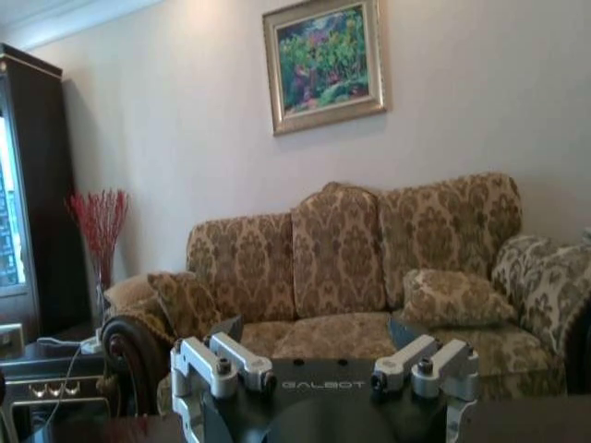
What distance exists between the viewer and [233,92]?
2.227m

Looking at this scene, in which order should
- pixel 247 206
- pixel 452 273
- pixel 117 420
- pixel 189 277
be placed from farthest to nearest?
pixel 247 206, pixel 189 277, pixel 452 273, pixel 117 420

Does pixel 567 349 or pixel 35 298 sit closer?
pixel 567 349

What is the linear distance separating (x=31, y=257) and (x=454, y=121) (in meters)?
3.030

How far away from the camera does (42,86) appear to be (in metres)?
2.346

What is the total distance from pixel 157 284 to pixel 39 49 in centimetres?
230.9

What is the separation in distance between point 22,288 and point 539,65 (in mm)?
3678

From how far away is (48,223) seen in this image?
7.518 ft

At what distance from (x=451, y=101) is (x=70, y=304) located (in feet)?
10.049

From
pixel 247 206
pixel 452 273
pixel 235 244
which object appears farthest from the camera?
pixel 247 206

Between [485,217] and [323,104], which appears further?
[323,104]

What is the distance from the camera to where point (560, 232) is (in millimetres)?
1790

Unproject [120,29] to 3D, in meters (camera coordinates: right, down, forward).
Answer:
(-1.430, -1.193, 2.404)

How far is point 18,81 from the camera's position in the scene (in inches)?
85.91

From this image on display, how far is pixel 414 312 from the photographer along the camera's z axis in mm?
1312

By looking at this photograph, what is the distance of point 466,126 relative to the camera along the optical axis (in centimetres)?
190.3

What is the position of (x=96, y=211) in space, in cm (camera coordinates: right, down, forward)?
(-158.3, -9.0, 234.6)

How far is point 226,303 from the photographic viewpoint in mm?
1895

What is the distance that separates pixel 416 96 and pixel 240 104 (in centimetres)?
122.8

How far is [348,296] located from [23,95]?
2.584 meters

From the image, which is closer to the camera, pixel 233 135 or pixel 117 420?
pixel 117 420

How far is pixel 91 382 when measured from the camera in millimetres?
1564

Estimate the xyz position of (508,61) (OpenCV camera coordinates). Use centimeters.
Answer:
(130.3, -76.9, 183.9)
